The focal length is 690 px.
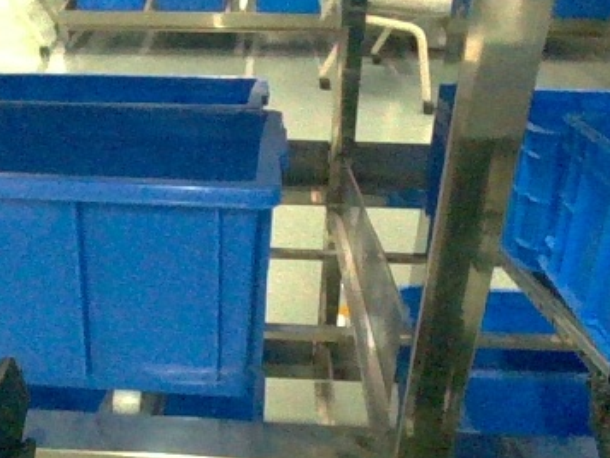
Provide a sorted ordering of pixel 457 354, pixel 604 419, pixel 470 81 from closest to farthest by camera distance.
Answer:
pixel 604 419
pixel 470 81
pixel 457 354

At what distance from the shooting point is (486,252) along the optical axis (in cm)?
37.9

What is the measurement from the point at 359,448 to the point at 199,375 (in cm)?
12.6

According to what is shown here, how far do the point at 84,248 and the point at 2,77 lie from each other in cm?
68.9

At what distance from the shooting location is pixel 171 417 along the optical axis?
0.500 meters

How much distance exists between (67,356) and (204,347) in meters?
0.105

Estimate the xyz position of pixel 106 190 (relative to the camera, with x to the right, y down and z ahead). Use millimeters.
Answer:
(-128, -25, 437)

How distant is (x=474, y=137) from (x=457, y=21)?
0.221 feet

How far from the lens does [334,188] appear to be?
112.1 centimetres

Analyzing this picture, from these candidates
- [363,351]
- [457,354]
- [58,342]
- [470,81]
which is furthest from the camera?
[363,351]

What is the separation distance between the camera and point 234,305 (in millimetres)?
482

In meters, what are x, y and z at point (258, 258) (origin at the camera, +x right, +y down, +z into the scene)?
(-0.032, 0.021, 0.473)

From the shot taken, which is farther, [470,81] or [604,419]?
[470,81]

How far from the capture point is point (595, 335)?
616mm

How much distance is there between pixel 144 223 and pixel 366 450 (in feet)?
0.732

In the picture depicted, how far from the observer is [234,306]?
482 millimetres

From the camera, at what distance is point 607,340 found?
602 mm

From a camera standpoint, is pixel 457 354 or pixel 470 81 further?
pixel 457 354

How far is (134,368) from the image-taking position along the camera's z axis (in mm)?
504

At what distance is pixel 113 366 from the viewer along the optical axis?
19.88 inches

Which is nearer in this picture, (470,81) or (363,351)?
(470,81)

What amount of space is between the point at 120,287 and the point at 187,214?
77 millimetres

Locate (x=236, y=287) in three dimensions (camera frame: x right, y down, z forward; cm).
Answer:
(-4.8, 4.1, 47.6)
